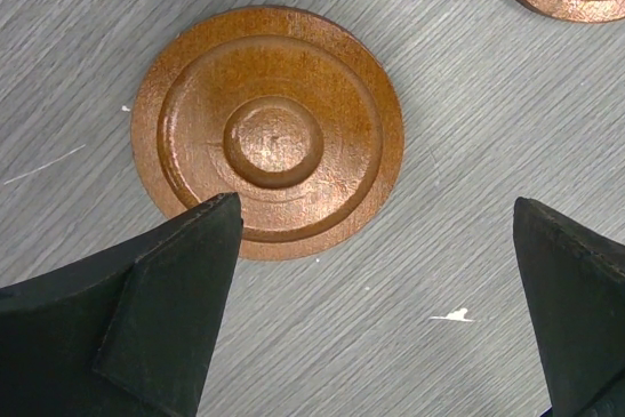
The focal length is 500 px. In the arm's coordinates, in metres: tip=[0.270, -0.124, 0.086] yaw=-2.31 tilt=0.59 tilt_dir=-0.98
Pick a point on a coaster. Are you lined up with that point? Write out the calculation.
Coaster: pixel (267, 122)
Spot straight below the gripper: (353, 143)
Error right in the image ≈ -0.036 m
Error up in the image ≈ 0.011 m
Image right, in the arm's axes = (cos(yaw), sin(yaw)) = (cos(-2.31), sin(-2.31)) = (-0.674, -0.739)
Image up, in the arm's axes = (-sin(yaw), cos(yaw)) = (0.739, -0.674)
Move = error right * image right + error up * image up = -0.036 * (-0.674, -0.739) + 0.011 * (0.739, -0.674) = (0.032, 0.019) m
Goal = tip + move = (0.270, -0.124) + (0.032, 0.019) = (0.302, -0.105) m
Length of the move = sqrt(0.032^2 + 0.019^2) = 0.037 m
Lined up (within 0.02 m)? 0.037 >= 0.02, so no
